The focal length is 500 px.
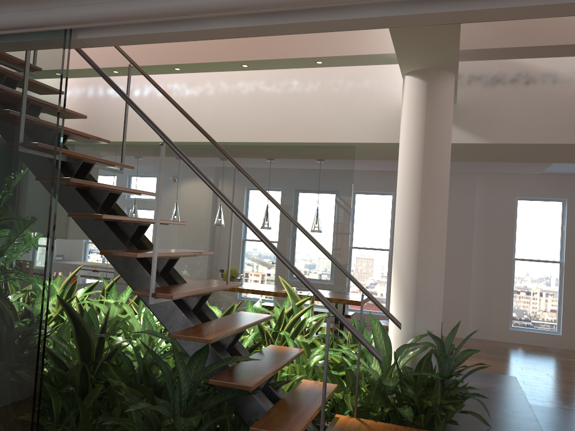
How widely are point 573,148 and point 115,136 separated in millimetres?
3950

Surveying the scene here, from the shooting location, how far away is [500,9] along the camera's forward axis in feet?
5.41

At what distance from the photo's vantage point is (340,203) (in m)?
4.23

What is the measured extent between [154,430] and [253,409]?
44 centimetres

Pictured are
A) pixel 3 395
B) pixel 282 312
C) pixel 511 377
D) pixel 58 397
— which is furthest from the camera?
pixel 511 377

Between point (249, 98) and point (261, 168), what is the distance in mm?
624

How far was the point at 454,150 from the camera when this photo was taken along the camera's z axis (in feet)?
13.5

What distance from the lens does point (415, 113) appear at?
3131 mm

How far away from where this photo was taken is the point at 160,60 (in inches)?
149

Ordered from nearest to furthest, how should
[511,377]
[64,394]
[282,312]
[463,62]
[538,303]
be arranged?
[64,394] → [282,312] → [463,62] → [511,377] → [538,303]

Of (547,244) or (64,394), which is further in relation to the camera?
(547,244)

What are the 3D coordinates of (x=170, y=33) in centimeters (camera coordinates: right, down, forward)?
(-48, -75, 205)

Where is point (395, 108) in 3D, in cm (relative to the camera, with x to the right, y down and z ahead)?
(86, -86, 398)

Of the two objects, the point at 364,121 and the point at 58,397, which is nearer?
the point at 58,397

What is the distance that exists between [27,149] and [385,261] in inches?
284

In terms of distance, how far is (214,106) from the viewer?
4.48 metres

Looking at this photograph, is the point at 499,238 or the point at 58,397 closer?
the point at 58,397

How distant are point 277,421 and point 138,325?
1.79 metres

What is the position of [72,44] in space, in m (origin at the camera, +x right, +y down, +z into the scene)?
(-0.97, -0.77, 2.24)

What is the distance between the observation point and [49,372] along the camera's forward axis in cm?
259

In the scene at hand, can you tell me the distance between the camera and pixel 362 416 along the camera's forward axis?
2.80m

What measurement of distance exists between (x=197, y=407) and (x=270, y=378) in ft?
1.22

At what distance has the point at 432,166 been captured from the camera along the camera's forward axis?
308 cm
